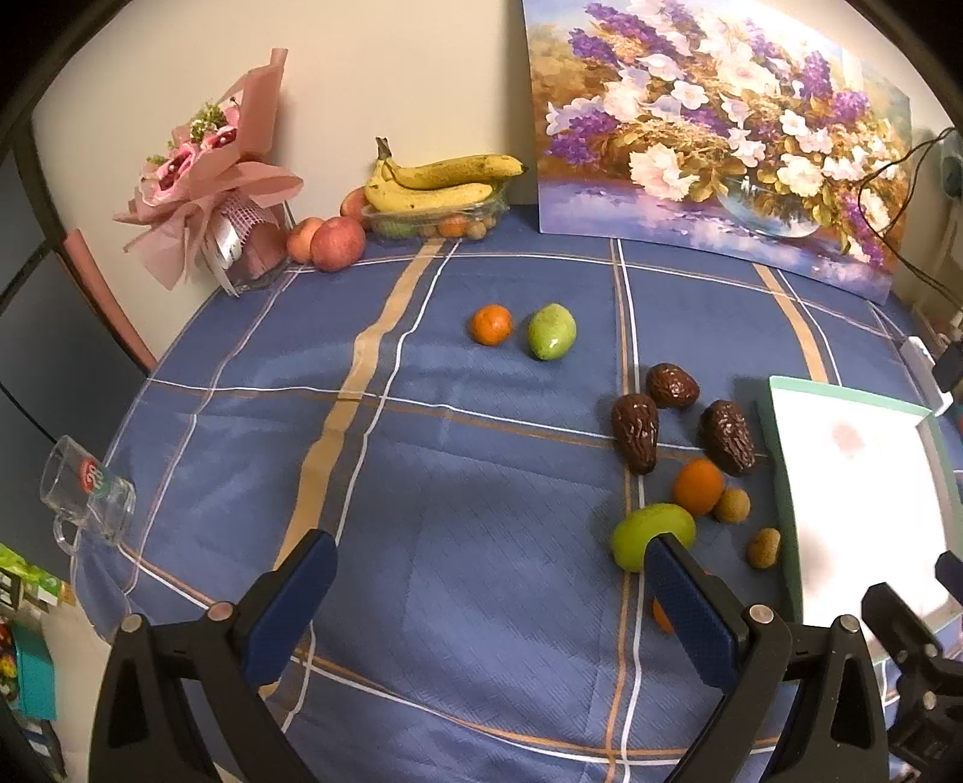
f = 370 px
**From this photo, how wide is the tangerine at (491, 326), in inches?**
1.5 in

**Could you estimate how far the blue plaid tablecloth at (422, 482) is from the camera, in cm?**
24.5 cm

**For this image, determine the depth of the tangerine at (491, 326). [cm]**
29.5 cm

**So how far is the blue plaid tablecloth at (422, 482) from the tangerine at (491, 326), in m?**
0.138 m

